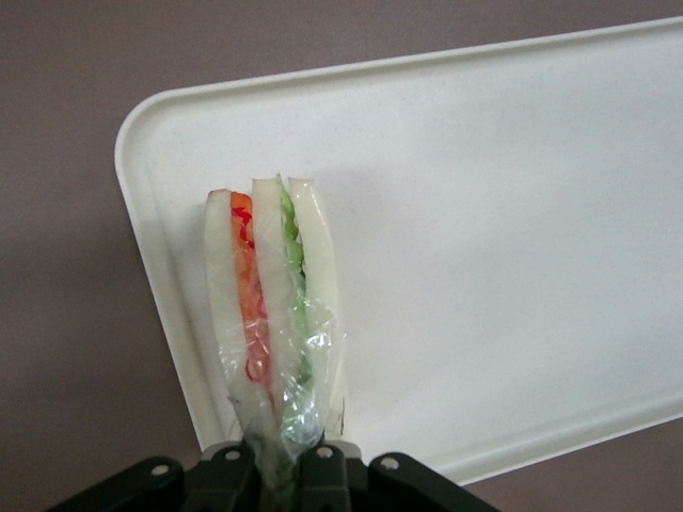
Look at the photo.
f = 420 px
(1) Does the tray near (513, 214) appear deeper in the image than the sandwich near (272, 320)? Return a boolean.
Solution: True
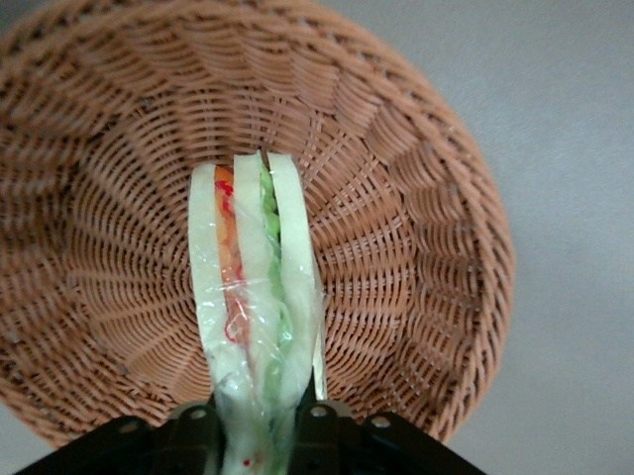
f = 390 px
(2) Does the surface at (341, 271) appear deeper in the image than the sandwich near (253, 287)? Return a boolean.
Solution: True
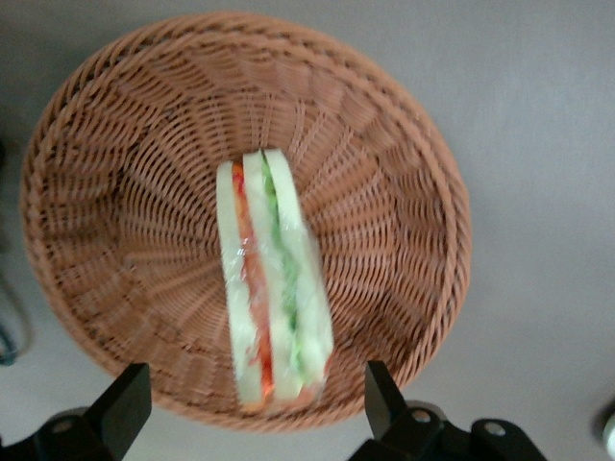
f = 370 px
(3) Does the surface at (430, 194) appear deeper in the image than the surface at (303, 38)? Return a boolean.
Solution: True
